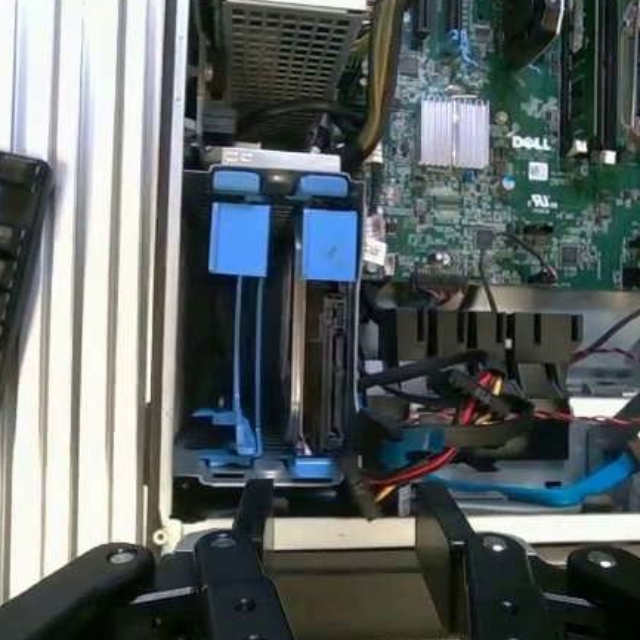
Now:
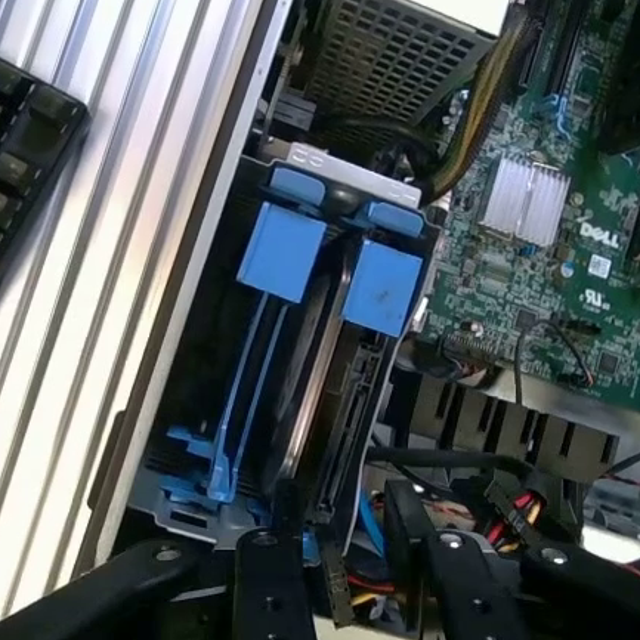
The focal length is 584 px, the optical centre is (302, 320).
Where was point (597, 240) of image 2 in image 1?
[530, 148]
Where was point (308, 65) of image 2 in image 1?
[221, 78]
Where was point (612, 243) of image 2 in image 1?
[544, 147]
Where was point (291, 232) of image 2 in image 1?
[242, 221]
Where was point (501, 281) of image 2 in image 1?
[453, 209]
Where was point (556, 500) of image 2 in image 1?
[540, 383]
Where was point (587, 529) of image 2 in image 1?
[574, 400]
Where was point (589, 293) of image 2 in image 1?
[535, 198]
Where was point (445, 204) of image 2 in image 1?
[378, 157]
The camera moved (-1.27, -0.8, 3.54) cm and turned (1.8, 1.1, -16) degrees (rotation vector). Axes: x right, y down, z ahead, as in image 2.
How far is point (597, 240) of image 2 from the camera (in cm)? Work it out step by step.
In image 1: (530, 148)
Lens distortion: small
With the camera's turn undone = (530, 148) rotated by (-1.8, -1.1, 16) degrees = (551, 235)
Parallax in x = 551 - 597 = -46 px
Pixels from centre = 551 - 302 = 249 px
Depth = (focal length · move right - pixels from centre · move ahead) / parallax = (584 · (-1.27) - 249 · 3.54) / (-46) = (-741.68 - 881.46) / (-46) = -1623.14 / (-46) = 35.3 cm
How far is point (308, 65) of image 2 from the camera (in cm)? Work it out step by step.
In image 1: (221, 78)
Lens distortion: small
With the camera's turn undone = (221, 78) rotated by (-1.8, -1.1, 16) degrees = (277, 84)
Parallax in x = 277 - 308 = -31 px
Pixels from centre = 277 - 302 = -25 px
Depth = (focal length · move right - pixels from centre · move ahead) / parallax = (584 · (-1.27) - (-25) · 3.54) / (-31) = (-741.68 - (-88.5)) / (-31) = -653.18 / (-31) = 21.1 cm
